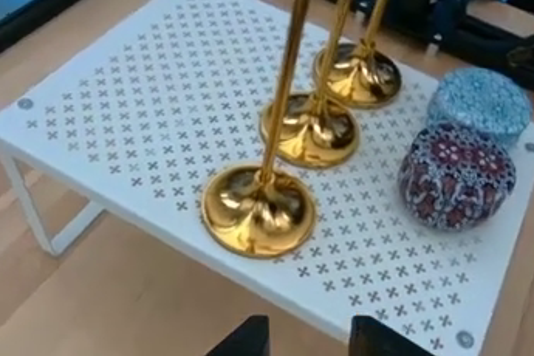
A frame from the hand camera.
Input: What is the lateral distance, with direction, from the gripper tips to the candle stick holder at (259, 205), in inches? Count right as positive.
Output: -0.5
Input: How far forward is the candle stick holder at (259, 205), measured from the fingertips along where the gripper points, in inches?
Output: 7.0
